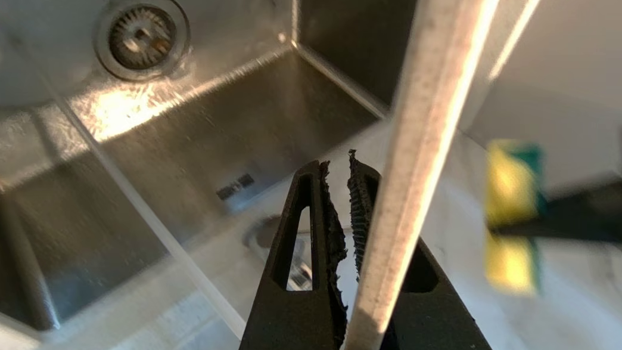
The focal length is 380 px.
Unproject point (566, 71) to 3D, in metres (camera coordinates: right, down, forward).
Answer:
(0.347, -0.140, 0.533)

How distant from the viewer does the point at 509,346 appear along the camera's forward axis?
49.5 centimetres

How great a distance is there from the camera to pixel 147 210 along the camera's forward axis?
1.511ft

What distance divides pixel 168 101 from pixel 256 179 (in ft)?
0.569

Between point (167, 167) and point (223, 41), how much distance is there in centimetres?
19.3

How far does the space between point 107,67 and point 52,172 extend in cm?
15.1

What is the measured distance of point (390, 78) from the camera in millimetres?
538

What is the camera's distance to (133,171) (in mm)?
488

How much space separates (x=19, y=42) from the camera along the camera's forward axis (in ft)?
1.247

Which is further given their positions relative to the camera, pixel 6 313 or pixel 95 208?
pixel 95 208

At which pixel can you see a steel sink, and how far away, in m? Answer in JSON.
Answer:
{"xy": [254, 121], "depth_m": 0.552}

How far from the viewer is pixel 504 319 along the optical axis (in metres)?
0.515

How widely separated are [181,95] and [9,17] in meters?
0.217

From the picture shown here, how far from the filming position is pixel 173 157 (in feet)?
1.660

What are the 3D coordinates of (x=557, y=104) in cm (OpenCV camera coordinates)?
(35.3, -10.2, 56.2)

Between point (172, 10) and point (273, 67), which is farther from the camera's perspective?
point (273, 67)

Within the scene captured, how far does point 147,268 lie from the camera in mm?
422

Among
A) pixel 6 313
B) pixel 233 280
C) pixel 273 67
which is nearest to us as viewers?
pixel 6 313
